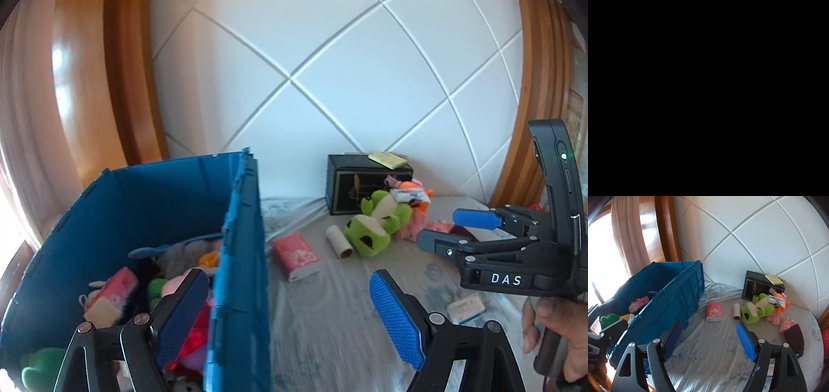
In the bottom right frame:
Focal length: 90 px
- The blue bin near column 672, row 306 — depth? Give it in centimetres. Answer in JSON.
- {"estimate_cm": 31.0}
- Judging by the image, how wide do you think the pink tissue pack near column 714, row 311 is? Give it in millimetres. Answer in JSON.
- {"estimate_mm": 88}
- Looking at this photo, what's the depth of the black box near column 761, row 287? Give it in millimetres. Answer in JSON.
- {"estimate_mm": 517}
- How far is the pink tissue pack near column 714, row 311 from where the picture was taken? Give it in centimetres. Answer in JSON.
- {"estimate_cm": 52.8}
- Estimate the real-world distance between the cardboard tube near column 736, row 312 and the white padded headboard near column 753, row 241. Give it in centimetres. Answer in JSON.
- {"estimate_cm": 47.4}
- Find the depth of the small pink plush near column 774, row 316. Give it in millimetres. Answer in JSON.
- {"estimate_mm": 438}
